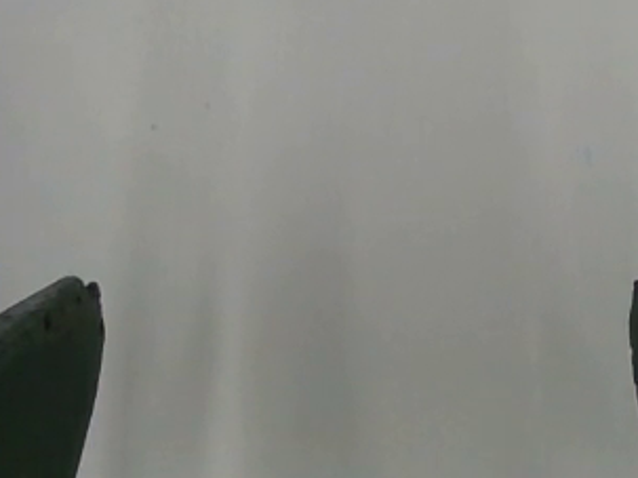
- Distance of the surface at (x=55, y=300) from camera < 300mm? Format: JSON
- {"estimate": true}
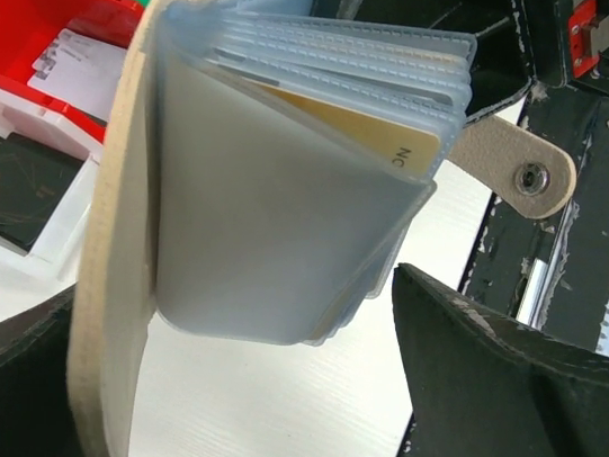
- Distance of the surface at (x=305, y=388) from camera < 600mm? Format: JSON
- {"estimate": true}
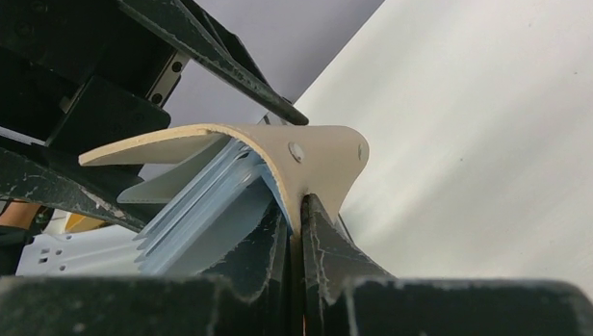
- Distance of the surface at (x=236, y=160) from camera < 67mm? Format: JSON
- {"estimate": false}
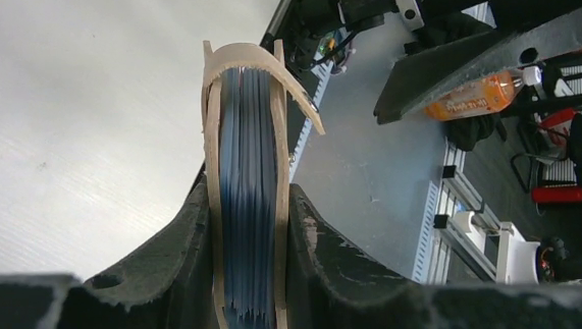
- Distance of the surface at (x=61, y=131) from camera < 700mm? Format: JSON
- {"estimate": true}
